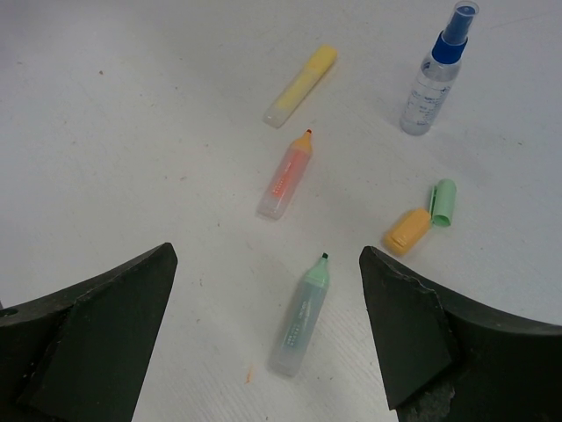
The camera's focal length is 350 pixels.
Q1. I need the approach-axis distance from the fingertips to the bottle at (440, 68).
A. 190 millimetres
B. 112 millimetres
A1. A

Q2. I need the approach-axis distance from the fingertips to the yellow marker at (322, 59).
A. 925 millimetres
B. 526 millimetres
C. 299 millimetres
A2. C

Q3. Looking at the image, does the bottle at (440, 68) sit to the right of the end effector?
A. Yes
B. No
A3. A

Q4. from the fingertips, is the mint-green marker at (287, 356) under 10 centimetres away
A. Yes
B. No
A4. B

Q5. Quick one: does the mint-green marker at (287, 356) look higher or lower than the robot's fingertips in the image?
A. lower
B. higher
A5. A

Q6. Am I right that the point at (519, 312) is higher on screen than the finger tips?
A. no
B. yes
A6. A

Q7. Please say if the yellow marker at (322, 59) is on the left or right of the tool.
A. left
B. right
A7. B

